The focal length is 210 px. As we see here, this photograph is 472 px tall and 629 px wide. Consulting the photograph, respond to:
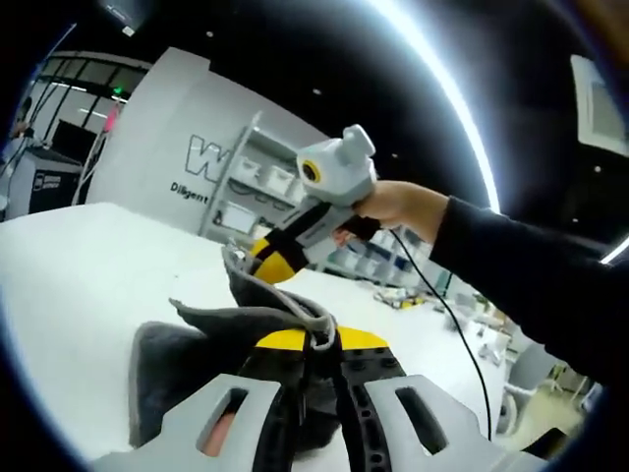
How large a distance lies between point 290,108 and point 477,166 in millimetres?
3299

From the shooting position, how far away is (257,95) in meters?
2.508

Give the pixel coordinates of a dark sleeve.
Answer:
(531, 285)

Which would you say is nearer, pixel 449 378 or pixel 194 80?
pixel 449 378

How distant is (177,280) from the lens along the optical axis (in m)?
0.365

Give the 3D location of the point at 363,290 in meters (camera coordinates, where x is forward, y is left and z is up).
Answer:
(1.212, -0.271, -0.337)

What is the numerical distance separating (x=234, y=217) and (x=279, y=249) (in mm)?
2250

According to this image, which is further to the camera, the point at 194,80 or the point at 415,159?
the point at 415,159

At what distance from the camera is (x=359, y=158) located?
8.65 inches

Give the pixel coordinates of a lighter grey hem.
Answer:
(133, 385)

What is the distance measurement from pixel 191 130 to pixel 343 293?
2719mm

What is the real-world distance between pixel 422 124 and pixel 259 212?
8.855ft

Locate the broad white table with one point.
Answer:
(69, 285)

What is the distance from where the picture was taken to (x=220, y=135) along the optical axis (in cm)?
236.2

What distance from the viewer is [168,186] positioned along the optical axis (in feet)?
7.021

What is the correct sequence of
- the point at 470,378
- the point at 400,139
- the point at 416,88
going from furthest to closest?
the point at 400,139
the point at 416,88
the point at 470,378

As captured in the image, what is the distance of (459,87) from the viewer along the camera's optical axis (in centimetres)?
152.0

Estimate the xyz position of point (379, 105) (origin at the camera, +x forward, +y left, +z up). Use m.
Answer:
(2.506, -0.888, 1.852)

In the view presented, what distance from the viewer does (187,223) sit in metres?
2.366

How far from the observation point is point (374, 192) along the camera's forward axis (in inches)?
9.84
